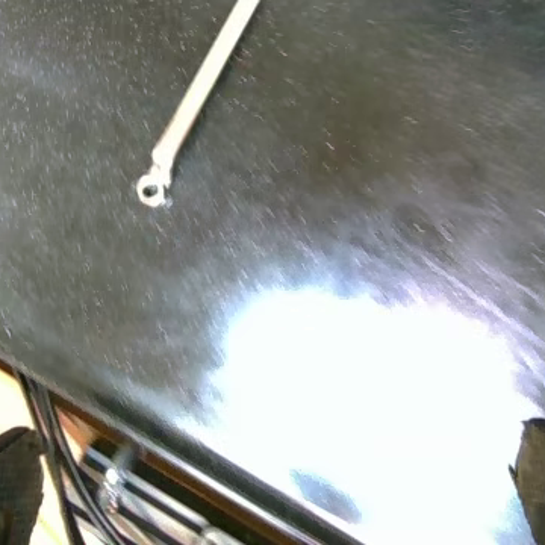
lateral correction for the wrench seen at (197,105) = left
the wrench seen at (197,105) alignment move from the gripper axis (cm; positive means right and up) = [-5.1, 3.4]
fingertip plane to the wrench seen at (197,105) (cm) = 24.5
